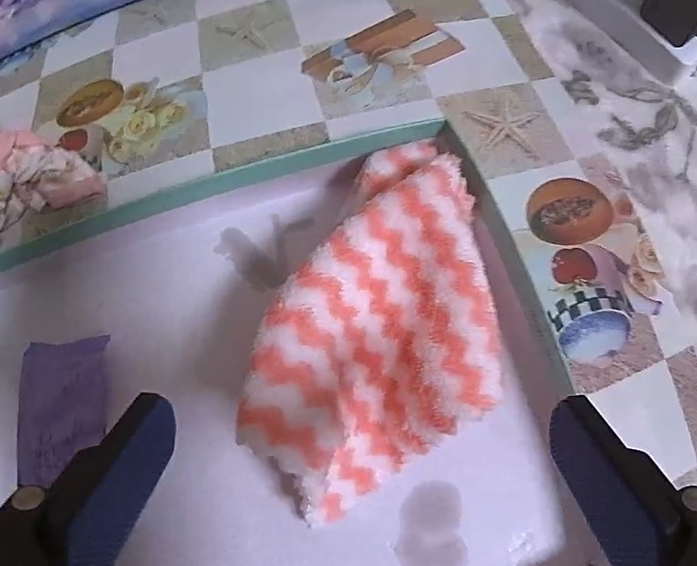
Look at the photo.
Query: In three-dimensional space, how far apart are pixel column 190, row 256 and pixel column 260, row 224 in m?
Result: ~0.040 metres
Query: Report the depth value at pixel column 260, row 224. (in m)
Result: ~0.238 metres
Query: Any idea how far pixel column 448, row 411 is from pixel column 265, row 539 in m?
Result: ~0.099 metres
Query: Report the point-to-point distance between pixel column 519, row 56 and pixel column 605, row 7. (in m)
Result: ~0.094 metres
Query: What's the z-distance of pixel column 603, row 343 from the camera in m?
Result: ~0.214 metres
Query: Need depth of pixel column 519, row 56 from the camera. (in m)
Result: ~0.276 metres
Query: depth from camera for pixel column 448, row 411
(in m)
Result: ~0.179 metres
Query: Give me the range from the camera to pixel column 605, row 7. (in m)
Result: ~0.274 metres
